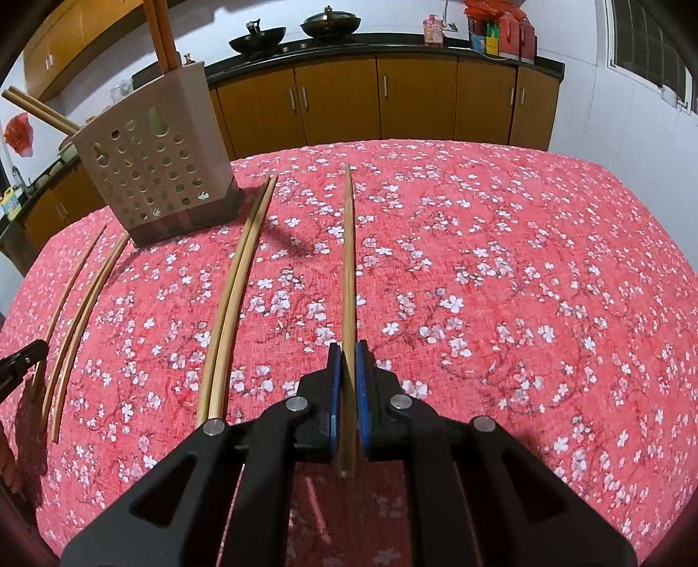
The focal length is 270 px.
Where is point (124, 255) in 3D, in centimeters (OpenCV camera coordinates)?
(-23.8, -3.0, 21.1)

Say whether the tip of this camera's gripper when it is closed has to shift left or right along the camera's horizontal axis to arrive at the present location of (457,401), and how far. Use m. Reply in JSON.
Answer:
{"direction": "right", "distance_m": 0.049}

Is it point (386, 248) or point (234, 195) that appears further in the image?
point (234, 195)

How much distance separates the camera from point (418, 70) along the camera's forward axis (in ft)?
3.087

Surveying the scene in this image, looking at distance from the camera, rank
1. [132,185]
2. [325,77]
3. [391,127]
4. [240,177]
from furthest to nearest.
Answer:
[391,127] > [325,77] > [240,177] > [132,185]

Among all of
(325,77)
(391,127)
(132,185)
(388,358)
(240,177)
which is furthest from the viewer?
(391,127)

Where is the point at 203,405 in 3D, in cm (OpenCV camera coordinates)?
(-7.5, 6.3, 11.3)

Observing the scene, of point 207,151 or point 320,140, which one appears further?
point 320,140

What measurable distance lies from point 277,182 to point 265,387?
0.672ft

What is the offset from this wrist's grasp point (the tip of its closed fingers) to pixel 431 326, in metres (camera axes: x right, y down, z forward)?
(0.042, -0.014, 0.006)

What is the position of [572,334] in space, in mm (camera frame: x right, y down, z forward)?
(134, 31, 118)

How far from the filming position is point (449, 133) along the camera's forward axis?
1212mm

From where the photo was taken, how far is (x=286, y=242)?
0.622ft

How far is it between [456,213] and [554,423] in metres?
0.166

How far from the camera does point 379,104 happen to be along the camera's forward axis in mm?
1079

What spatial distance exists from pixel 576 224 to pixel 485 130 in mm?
1391

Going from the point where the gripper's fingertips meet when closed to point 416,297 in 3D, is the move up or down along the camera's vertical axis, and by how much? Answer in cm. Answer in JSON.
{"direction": "up", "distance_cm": 2.9}

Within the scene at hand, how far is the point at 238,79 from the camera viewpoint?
2.901 feet

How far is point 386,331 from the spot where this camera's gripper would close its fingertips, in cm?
2.3

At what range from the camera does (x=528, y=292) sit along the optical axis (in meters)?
0.142

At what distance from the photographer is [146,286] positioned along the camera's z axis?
175 mm

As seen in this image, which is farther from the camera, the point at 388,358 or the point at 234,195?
the point at 234,195

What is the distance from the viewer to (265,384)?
0.122 metres

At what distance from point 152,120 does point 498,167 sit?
34.2cm

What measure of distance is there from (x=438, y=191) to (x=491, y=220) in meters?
0.056

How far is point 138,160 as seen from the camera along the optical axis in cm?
15.1

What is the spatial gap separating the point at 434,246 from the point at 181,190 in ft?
0.675
